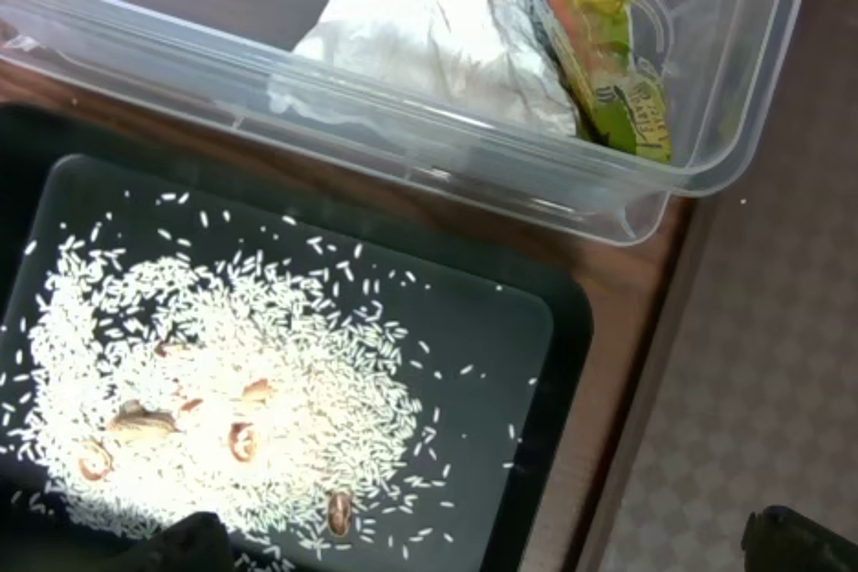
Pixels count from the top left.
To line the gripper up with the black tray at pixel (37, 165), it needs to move 206 mm left.
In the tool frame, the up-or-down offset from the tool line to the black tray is 21 mm up.
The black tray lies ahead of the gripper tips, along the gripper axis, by 206 mm.
